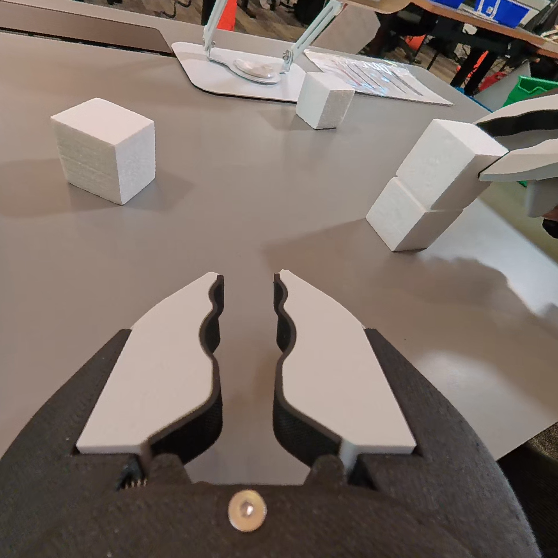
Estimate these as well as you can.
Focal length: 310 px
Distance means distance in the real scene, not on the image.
Between the point at (422, 201) and the point at (76, 225), the distance is 26.9 centimeters.
Looking through the camera, the point at (127, 371) is about 7.5 centimeters away.
In the real scene, the point at (127, 371) and the point at (353, 412) are separated by 5.5 centimeters, point to point.
The point at (529, 79) lies at a distance from the point at (533, 87) of about 2.5 centimeters.
The point at (252, 358) is at a depth of 19.0 centimeters.
Given the point at (529, 79) and the point at (422, 201), the farther one from the lens is the point at (529, 79).
The point at (353, 412) lies at roughly 7.0 centimeters from the camera.
Of the pair the point at (533, 87) and the point at (76, 225), the one farther out is the point at (533, 87).
